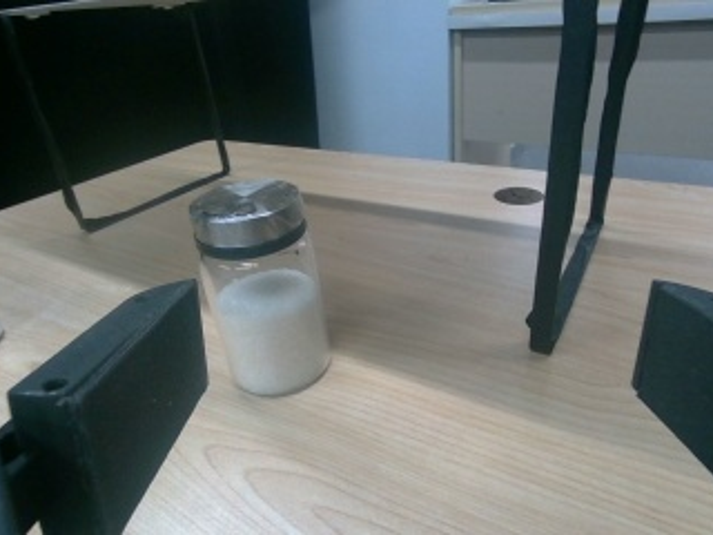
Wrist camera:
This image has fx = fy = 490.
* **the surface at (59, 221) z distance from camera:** 23 inches
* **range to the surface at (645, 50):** 53 inches
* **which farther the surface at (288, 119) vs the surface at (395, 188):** the surface at (288, 119)
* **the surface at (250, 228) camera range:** 10 inches
